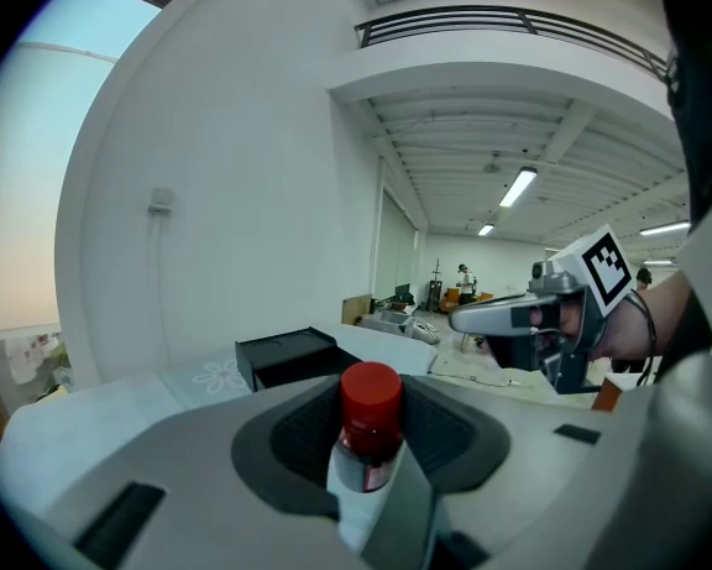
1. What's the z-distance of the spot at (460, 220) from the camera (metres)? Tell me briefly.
It's roughly 3.99 meters from the lens.
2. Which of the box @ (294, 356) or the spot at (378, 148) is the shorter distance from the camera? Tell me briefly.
The box @ (294, 356) is closer.
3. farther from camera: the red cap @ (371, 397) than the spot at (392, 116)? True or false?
False
